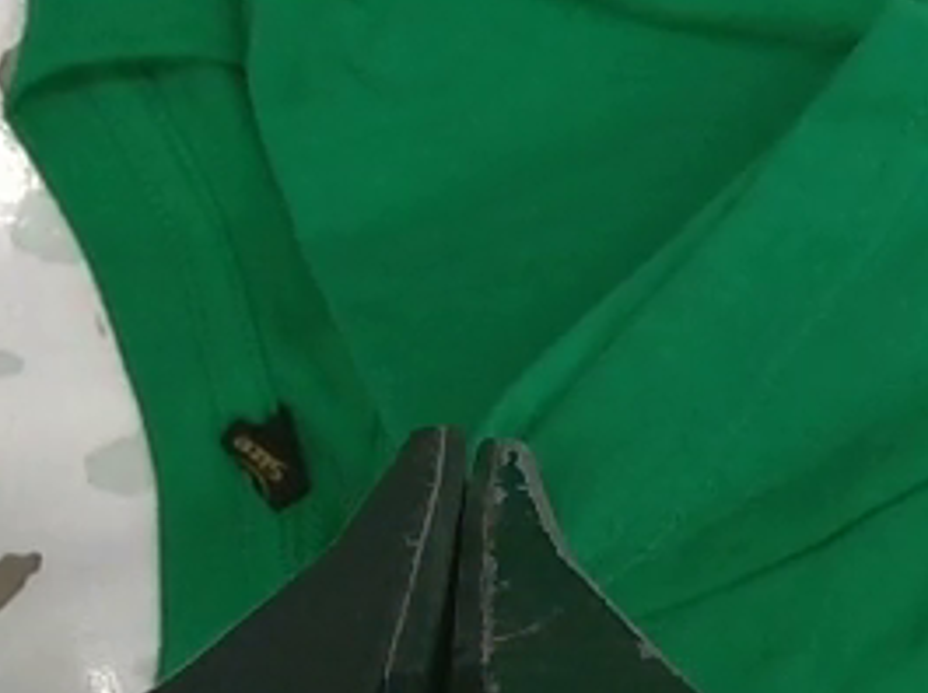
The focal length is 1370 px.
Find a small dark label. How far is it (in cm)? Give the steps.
Pixel: (267, 453)
Edge pixels: (256, 426), (283, 505)
Size in pixels = sqrt((283 - 256)^2 + (505 - 426)^2) = 83 px
True size: about 1.6 cm
Distance = focal length * true size / size in pixels = 1370 * 1.6 / 83 = 26.4 cm
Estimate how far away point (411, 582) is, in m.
0.100
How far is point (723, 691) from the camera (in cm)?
27.0
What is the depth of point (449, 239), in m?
0.260
